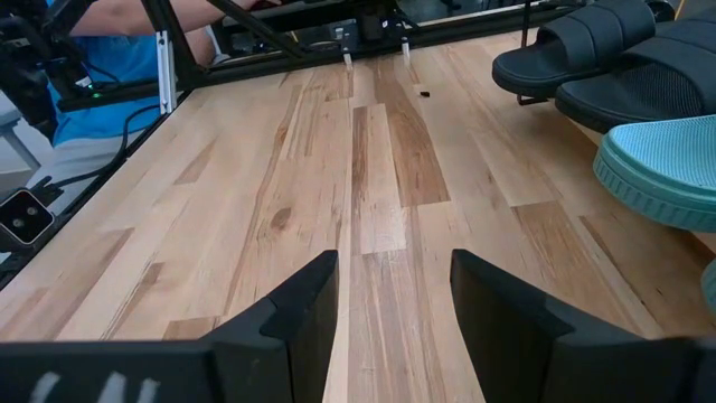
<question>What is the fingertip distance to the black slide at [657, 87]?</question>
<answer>~0.269 meters</answer>
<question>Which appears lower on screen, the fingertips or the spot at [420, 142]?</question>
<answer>the fingertips</answer>
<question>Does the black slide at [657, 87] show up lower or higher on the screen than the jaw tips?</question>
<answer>higher</answer>
